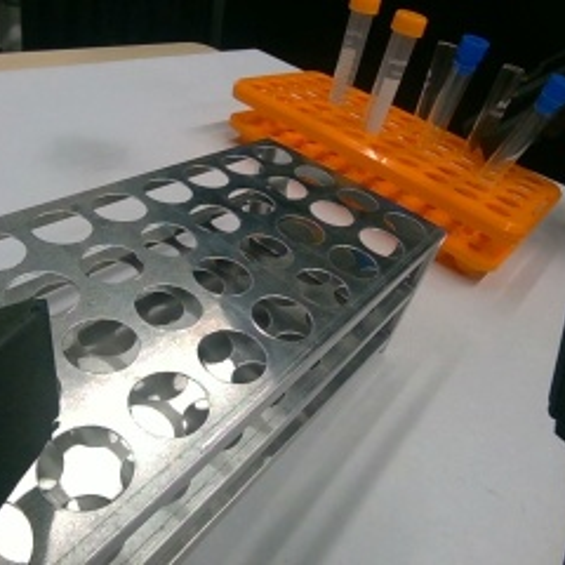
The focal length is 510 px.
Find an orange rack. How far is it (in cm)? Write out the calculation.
Position in the image: (413, 163)
Edges: (233, 90), (523, 235)
Apparent size = sqrt((523 - 233)**2 + (235 - 90)**2) = 324 px
True size ~ 23.8 cm
Depth = focal length * true size / apparent size = 510 * 23.8 / 324 = 37.5 cm
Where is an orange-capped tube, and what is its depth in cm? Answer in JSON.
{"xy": [403, 41], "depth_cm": 33.3}
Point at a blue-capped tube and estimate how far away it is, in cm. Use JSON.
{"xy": [559, 88], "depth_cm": 29.3}
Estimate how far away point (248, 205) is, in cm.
20.1
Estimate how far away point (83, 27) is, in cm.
222.9
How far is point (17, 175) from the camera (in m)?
0.315
